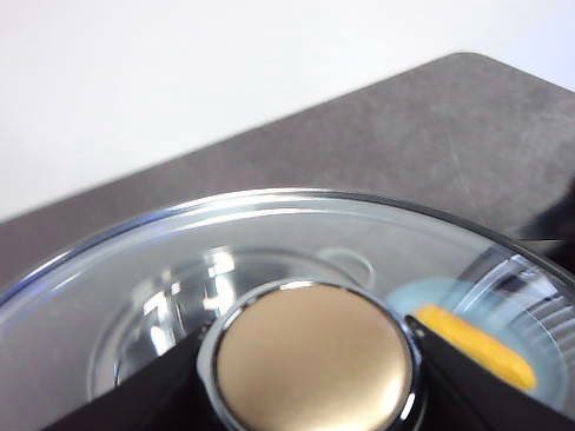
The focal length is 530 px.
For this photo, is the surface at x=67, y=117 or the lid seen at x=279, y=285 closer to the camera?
The lid seen at x=279, y=285 is the nearer one.
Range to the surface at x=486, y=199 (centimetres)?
The camera is 77.0cm from the surface at x=486, y=199.
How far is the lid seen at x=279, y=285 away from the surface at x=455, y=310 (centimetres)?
About 9.4cm, straight-line.
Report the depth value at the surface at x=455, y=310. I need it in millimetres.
I'd say 182mm.
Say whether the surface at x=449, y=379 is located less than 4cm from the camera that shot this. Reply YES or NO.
NO
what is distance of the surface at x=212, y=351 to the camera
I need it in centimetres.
Looks like 9.9cm.
